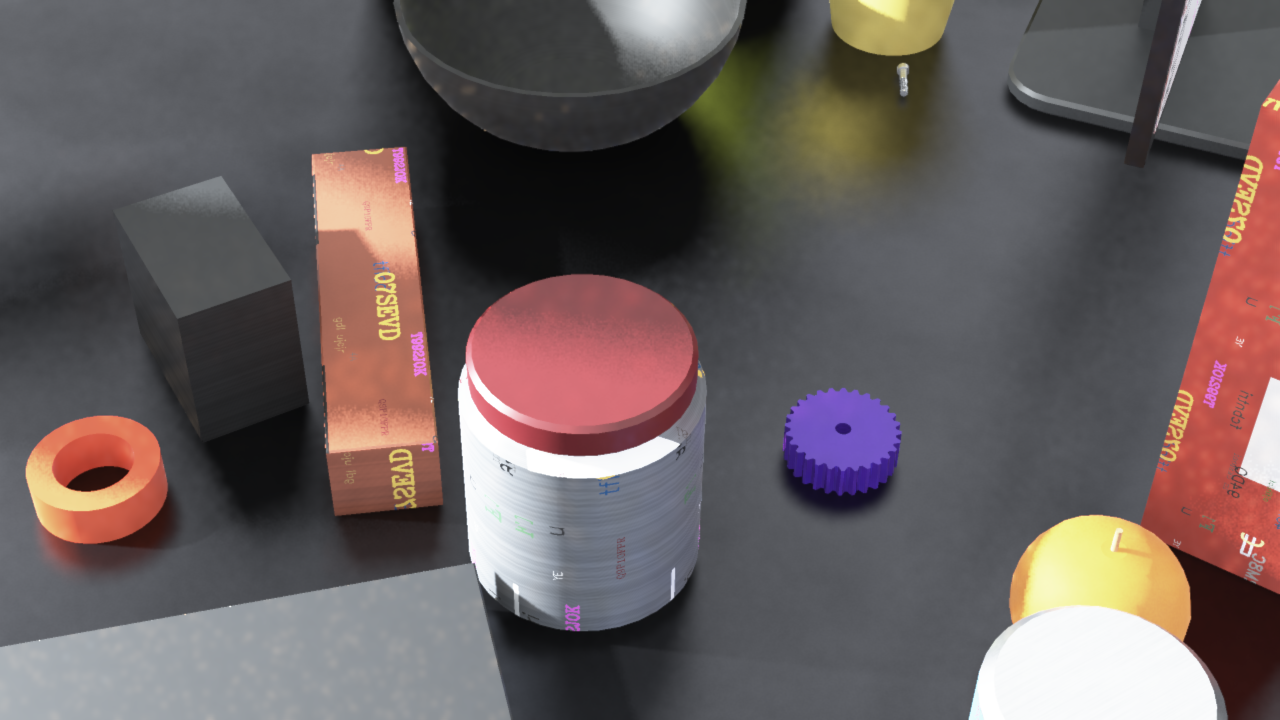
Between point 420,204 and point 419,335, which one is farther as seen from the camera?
point 420,204

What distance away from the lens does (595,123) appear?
0.885 metres

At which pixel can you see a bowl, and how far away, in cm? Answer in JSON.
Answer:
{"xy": [570, 63], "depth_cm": 99.2}

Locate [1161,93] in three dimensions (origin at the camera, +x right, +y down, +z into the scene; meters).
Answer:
(0.202, -0.103, 0.742)

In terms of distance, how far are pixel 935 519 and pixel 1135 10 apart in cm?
38.5

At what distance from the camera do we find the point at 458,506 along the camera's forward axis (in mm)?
773

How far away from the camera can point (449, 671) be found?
67.8cm

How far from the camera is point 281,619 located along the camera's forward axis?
2.278 ft

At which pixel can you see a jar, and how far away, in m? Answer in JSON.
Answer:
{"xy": [583, 451], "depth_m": 0.658}

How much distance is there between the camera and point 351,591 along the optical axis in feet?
2.310

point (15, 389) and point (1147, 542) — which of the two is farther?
point (15, 389)

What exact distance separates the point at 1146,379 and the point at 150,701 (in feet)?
1.435

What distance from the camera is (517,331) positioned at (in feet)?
2.252

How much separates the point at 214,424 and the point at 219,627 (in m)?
0.126

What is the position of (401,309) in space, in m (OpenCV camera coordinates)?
(-0.100, -0.021, 0.802)

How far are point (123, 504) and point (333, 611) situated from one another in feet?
0.358

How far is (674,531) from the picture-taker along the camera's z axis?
2.312 feet

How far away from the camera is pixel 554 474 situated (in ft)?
2.174

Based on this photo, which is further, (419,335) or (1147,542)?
(419,335)
